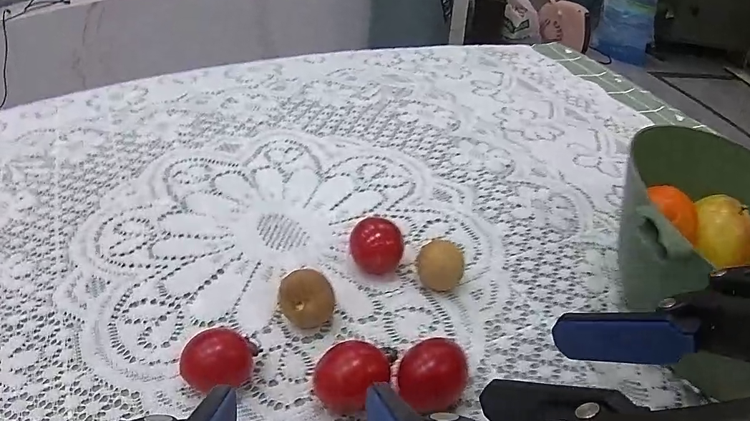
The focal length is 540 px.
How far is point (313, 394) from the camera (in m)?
0.23
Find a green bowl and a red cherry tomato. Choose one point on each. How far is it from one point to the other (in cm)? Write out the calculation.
Green bowl: pixel (693, 161), depth ≈ 27.7 cm
Red cherry tomato: pixel (375, 241), depth ≈ 27.2 cm
Offset across the image ≈ 22.8 cm
Depth offset = 27.7 - 27.2 = 0.5 cm
Straight-line distance = √(offset across the image² + depth offset²) = √(22.8² + 0.5²) = 22.8 cm
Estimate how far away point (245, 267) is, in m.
0.29
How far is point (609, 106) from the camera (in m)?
0.49
